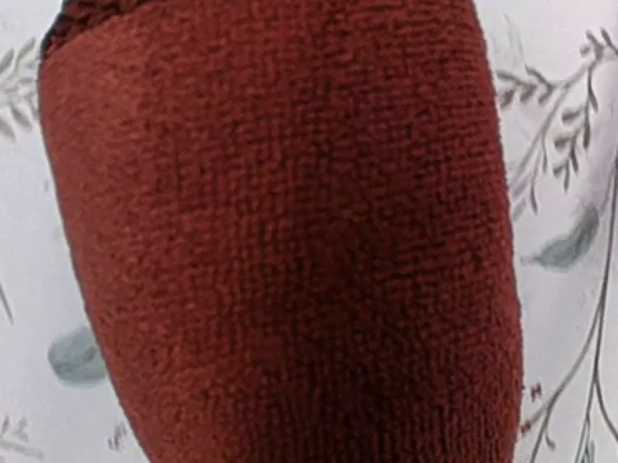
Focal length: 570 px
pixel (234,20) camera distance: 5.7 centimetres.
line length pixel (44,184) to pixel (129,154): 5.5 centimetres.
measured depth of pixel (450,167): 6.3 centimetres.
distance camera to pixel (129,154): 5.9 centimetres.
